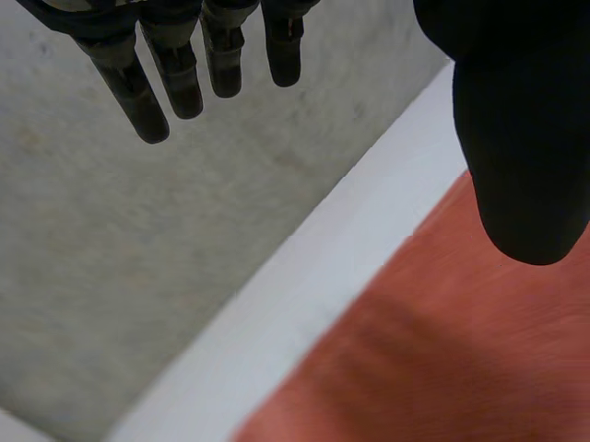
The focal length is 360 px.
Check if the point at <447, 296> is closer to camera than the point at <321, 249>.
yes
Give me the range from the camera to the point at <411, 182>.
Around 0.460 meters.
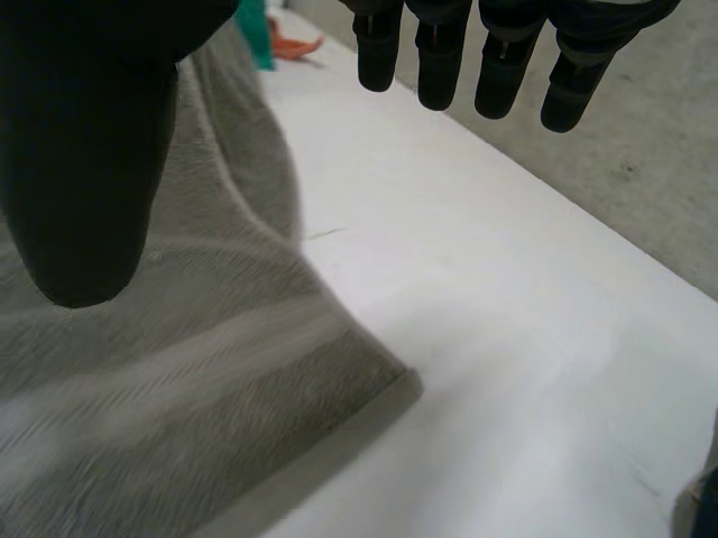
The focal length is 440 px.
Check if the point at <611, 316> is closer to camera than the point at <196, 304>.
no
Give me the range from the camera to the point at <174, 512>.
Around 0.193 meters.
